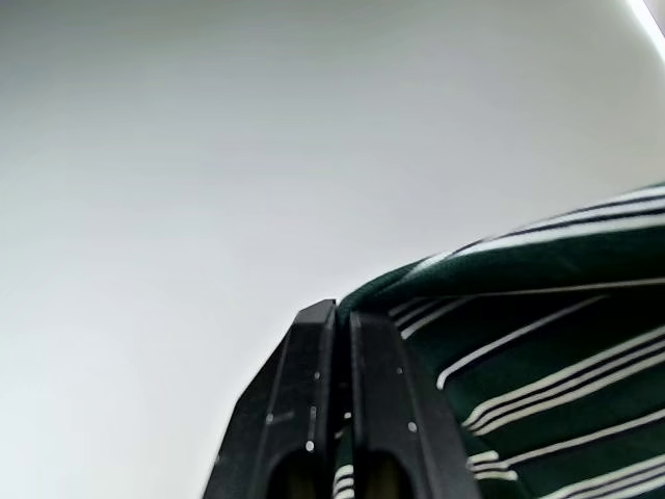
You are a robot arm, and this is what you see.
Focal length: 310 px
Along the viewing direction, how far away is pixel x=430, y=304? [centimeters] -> It's roughly 9.0 centimeters from the lens.
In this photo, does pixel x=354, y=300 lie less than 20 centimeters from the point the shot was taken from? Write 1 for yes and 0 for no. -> 1
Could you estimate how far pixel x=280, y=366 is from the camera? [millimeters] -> I'd say 63 millimeters.
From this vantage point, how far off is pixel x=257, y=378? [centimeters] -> Somewhere near 6.1 centimeters.
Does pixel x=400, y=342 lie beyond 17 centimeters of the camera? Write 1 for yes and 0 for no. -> 0
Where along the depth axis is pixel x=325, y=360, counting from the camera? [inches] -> Somewhere near 2.6 inches.
